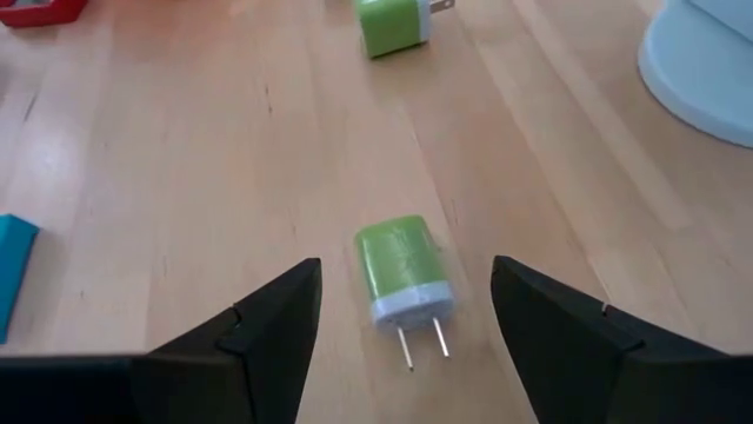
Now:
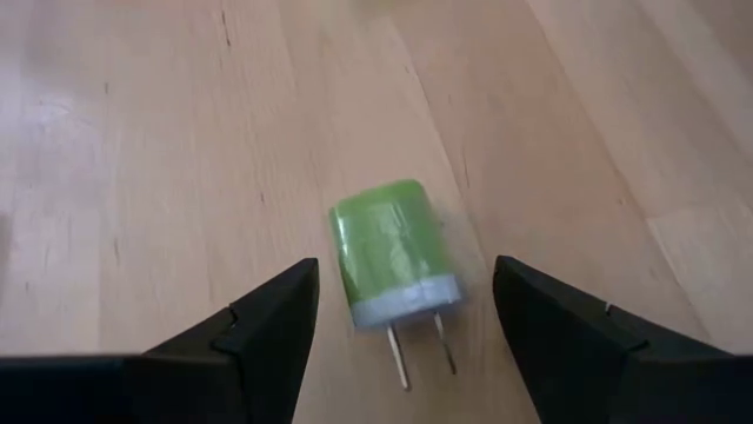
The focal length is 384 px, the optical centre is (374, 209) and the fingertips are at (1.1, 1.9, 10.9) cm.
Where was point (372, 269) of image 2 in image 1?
[383, 278]
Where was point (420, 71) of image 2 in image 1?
[422, 141]
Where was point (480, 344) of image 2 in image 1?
[467, 344]
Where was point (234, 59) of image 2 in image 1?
[274, 122]
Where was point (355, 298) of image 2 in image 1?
[373, 297]
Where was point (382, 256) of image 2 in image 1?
[392, 268]
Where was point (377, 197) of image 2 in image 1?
[389, 227]
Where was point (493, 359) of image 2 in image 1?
[478, 355]
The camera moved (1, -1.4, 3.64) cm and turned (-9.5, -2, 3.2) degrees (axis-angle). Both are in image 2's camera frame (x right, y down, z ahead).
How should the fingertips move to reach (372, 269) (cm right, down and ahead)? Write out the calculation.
Match in image 1: (383, 278)
Lens distortion: small
Without the rotation = (383, 278) rotated by (9.5, 2, -3.2) degrees = (398, 213)
Parallax in y = 213 - 269 = -56 px
Pixels from centre = 213 - 209 = 4 px
Depth = (focal length * move down - pixels from centre * move ahead) / parallax = (384 * (-1.4) - 4 * 3.64) / (-56) = (-537.6 - 14.56) / (-56) = -552.16 / (-56) = 9.9 cm
Right of the camera = (x - centre x) * depth / focal length = (372 - 374) * 9.9 / 384 = -0.1 cm
Down from the camera = (y - centre y) * depth / focal length = (269 - 209) * 9.9 / 384 = 1.5 cm
From the fingertips = (right, down, depth) - fingertips = (-0.1, 1.5, 9.9) - (1.1, 1.9, 10.9) = (-1.2, -0.4, -1.0) cm
Between the fingers? yes
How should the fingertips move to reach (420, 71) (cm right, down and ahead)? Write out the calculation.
Match in image 1: (422, 141)
Lens distortion: small
Without the rotation = (422, 141) rotated by (9.5, 2, -3.2) degrees = (432, 69)
Parallax in x = 432 - 420 = 12 px
Pixels from centre = 432 - 374 = 58 px
Depth = (focal length * move right - pixels from centre * move ahead) / parallax = (384 * 1 - 58 * 3.64) / 12 = (384 - 211.12) / 12 = 172.88 / 12 = 14.4 cm
Right of the camera = (x - centre x) * depth / focal length = (420 - 374) * 14.4 / 384 = 1.7 cm
Down from the camera = (y - centre y) * depth / focal length = (71 - 209) * 14.4 / 384 = -5.2 cm
From the fingertips = (right, down, depth) - fingertips = (1.7, -5.2, 14.4) - (1.1, 1.9, 10.9) = (0.6, -7.1, 3.5) cm
Between the fingers? no
